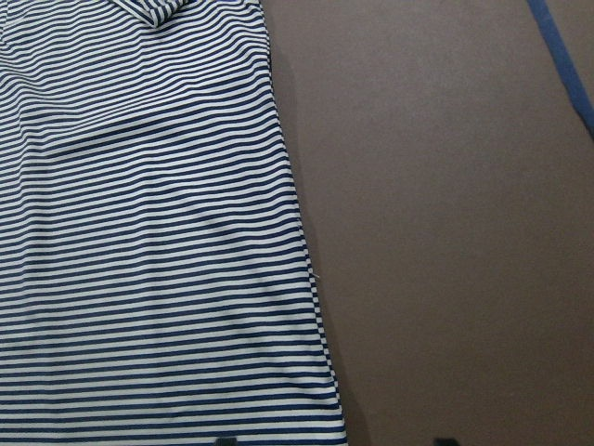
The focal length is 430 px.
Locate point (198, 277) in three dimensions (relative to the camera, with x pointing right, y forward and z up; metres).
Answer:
(-0.068, 0.291, -0.038)

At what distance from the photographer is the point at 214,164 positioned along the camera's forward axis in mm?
310

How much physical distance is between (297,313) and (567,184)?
17.5 centimetres

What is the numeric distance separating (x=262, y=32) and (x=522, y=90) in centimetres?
18.6

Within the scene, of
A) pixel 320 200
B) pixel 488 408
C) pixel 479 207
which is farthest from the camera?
pixel 320 200

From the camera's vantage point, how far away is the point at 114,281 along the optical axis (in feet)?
1.002

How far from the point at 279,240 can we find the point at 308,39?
0.496ft

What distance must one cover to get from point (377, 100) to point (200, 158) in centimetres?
13.2

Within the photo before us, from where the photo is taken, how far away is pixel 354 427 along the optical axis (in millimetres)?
245

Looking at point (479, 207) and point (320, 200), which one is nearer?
point (479, 207)

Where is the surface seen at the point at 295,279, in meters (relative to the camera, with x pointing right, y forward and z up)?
(-0.002, 0.269, -0.036)

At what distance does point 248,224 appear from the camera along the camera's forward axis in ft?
0.948

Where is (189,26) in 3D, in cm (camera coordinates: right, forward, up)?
(-8.7, 34.4, 15.7)

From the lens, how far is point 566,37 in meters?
0.267

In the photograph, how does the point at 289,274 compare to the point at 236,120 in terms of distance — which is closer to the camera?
the point at 289,274

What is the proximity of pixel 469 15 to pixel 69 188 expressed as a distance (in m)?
0.318

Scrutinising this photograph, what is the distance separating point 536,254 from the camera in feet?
0.795

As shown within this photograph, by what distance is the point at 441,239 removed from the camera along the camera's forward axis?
10.14 inches

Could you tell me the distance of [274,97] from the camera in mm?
310

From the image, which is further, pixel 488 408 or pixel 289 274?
pixel 289 274

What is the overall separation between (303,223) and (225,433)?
0.138 metres

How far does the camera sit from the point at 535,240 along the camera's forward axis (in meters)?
0.244

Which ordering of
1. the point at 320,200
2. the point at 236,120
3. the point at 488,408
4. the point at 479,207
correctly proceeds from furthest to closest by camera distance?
the point at 236,120
the point at 320,200
the point at 479,207
the point at 488,408
